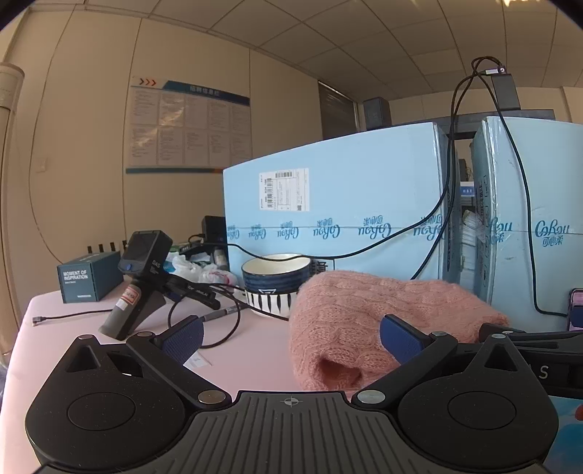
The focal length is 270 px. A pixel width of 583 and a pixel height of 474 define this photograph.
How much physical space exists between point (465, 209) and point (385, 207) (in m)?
0.217

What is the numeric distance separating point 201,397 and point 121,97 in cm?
213.6

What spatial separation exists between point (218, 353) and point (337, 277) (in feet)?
0.570

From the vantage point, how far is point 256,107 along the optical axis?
7.736ft

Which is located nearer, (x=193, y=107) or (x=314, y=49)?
(x=193, y=107)

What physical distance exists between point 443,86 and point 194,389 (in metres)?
4.247

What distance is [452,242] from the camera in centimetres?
34.6

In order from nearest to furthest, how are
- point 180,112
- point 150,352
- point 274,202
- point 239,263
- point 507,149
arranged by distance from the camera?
point 150,352
point 507,149
point 274,202
point 239,263
point 180,112

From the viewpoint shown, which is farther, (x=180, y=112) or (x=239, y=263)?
(x=180, y=112)

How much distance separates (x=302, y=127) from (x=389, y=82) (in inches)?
59.98

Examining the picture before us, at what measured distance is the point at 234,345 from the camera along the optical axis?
332 mm

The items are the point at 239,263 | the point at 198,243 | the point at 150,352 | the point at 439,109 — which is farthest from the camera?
the point at 439,109

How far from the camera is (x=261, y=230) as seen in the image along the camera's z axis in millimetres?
537

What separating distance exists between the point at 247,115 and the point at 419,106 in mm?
2677

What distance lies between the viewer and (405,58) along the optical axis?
7.688 ft

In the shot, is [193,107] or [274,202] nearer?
[274,202]

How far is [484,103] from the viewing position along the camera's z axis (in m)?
2.630

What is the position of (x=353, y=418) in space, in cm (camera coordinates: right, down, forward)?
(1.4, 3.8, 5.2)

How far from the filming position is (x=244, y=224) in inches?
22.59

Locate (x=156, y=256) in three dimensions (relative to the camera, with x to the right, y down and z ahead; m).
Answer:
(-0.200, 0.007, 0.367)

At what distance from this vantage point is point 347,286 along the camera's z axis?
25.3 cm

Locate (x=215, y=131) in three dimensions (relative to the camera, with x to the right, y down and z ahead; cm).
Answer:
(-64.1, -99.8, 205.5)

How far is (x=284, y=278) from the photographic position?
390mm
